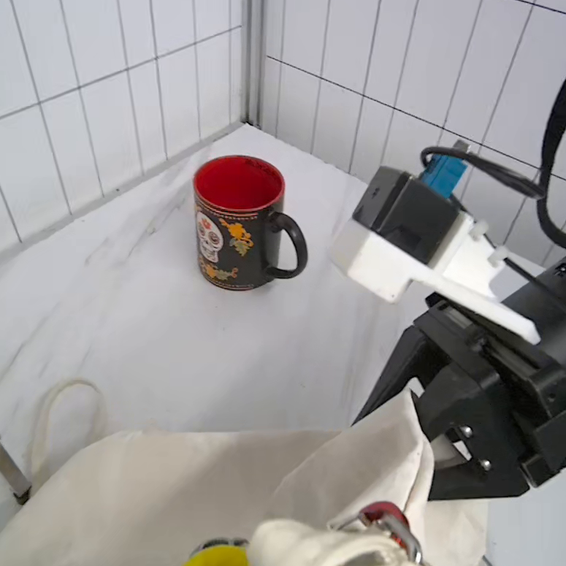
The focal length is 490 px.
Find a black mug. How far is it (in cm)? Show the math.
Position in the image: (236, 184)
Edge pixels: (228, 156), (260, 285)
Size in pixels = sqrt((260 - 228)^2 + (285 - 156)^2) = 133 px
Real size ≈ 14.5 cm
Depth = focal length * real size / size in pixels = 490 * 14.5 / 133 = 53.4 cm
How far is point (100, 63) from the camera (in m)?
0.612
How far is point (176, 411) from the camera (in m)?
0.472
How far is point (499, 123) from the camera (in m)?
0.636
